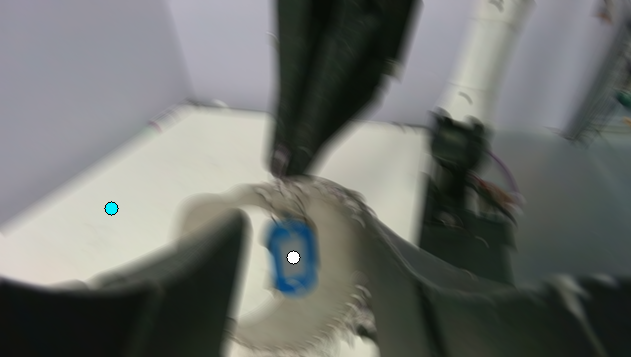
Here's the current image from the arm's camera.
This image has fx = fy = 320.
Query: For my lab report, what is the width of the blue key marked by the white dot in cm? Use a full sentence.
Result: For the blue key marked by the white dot, the width is 2.1 centimeters.
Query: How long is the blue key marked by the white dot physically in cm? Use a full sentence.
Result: The overall length of the blue key marked by the white dot works out to 3.6 centimeters.
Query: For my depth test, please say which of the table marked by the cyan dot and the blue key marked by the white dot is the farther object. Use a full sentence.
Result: In this photo, of the table marked by the cyan dot and the blue key marked by the white dot, the more distant one is the table.
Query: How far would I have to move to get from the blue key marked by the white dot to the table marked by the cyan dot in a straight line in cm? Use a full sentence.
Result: The Euclidean distance from the blue key marked by the white dot to the table marked by the cyan dot measures 59.0 centimeters.
